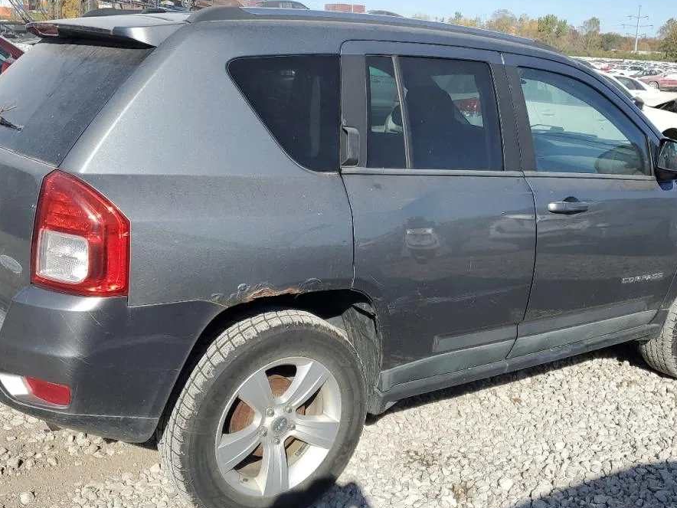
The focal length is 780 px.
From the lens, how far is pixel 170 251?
2.60 metres

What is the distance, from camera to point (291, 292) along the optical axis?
2.87m

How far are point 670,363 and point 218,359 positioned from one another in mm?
2969

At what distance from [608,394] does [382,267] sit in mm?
2115

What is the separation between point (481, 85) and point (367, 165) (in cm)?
80

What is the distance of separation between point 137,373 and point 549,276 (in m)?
1.93

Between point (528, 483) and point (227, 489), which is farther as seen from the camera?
point (528, 483)

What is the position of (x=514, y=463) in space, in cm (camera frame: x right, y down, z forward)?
(82, 97, 364)

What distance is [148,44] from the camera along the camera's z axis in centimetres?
278

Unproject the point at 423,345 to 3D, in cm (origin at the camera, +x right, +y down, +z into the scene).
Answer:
(36, 39, 332)

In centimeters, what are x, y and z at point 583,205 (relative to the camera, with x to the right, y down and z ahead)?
(115, -23, 366)

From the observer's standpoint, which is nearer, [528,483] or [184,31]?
[184,31]

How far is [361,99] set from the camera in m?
3.13

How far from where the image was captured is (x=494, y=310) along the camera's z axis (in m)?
3.48

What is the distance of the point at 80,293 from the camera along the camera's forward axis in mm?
2538

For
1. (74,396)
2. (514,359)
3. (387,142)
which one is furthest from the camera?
(514,359)

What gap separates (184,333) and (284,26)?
1.24 meters

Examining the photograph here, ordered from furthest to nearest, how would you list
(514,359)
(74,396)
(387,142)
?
(514,359) > (387,142) > (74,396)

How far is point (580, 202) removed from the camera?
12.0ft

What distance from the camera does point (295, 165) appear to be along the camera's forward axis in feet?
9.50

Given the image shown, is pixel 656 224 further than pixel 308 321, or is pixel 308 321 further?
pixel 656 224

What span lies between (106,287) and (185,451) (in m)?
0.67

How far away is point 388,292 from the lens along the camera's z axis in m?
3.09
